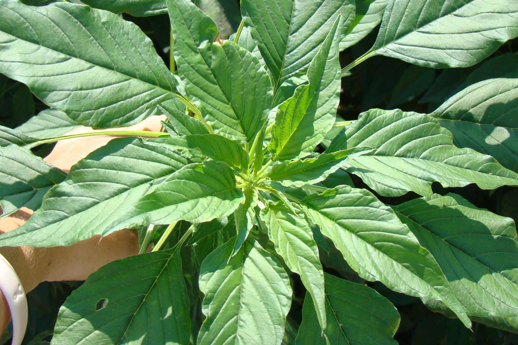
1. Guess how far the white silicone bracelet is from the lens. Tell me briefly.
About 28 centimeters.
2. Depth of the green leaf @ (62, 54) from the viewer? Tell me briefly.
The depth is 27 centimeters.
3. From this vantage point, how far off is the green stem @ (101, 133)? Tell me briefly.
Maybe 32 centimeters.
